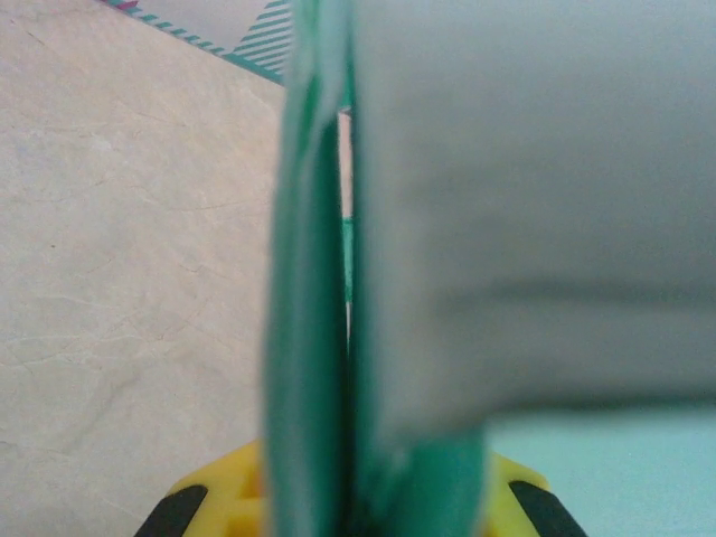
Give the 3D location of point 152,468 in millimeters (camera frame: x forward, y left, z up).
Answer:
(182, 83, -83)

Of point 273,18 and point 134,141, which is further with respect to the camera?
point 273,18

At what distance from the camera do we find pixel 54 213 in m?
0.20

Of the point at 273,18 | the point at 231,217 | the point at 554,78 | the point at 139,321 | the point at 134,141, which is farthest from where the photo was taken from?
the point at 273,18

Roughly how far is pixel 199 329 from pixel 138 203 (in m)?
0.08

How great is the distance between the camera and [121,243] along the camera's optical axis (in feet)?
0.72

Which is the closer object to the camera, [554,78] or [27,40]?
[554,78]

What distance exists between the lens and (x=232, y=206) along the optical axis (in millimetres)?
291

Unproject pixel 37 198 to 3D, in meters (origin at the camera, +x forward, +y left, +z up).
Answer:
(0.199, 0.144, 0.033)

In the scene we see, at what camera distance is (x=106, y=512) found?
0.16m

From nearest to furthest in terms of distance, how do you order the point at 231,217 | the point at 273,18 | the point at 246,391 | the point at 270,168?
the point at 246,391 → the point at 231,217 → the point at 270,168 → the point at 273,18

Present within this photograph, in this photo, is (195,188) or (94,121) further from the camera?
(195,188)

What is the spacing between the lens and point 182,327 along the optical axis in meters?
0.22

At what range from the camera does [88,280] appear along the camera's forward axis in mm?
199

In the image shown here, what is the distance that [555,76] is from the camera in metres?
0.16

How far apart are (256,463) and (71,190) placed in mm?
201

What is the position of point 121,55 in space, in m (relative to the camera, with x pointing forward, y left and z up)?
(0.281, 0.149, 0.139)

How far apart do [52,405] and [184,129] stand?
0.628ft

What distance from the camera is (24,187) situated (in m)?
0.20

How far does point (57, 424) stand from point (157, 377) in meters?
0.04

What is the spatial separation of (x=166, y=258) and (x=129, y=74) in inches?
5.28

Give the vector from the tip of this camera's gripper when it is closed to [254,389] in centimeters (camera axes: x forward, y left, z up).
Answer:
(14.4, 5.3, -2.9)

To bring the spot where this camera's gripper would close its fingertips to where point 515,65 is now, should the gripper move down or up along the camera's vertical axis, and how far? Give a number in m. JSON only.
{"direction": "up", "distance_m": 0.112}

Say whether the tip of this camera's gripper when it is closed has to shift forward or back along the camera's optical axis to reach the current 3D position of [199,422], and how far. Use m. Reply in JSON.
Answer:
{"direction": "forward", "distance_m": 0.113}

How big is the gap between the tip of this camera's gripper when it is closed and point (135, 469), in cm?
13.0

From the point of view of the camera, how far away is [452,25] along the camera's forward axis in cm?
16.6

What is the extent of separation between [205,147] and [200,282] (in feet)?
0.35
